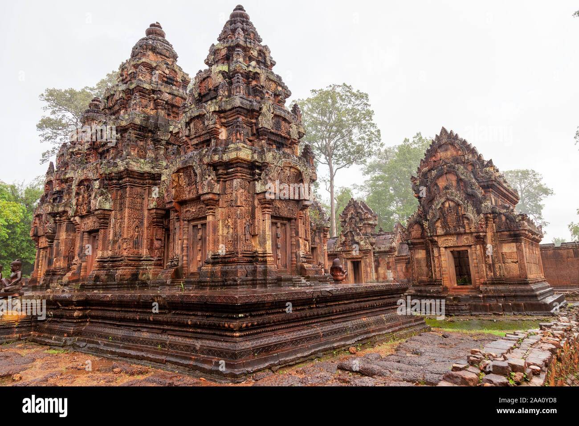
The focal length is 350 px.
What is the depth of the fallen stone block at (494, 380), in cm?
367.0
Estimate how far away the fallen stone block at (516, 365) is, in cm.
399.2
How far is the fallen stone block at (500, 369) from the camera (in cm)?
393.9
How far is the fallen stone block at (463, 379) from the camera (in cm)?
367.0
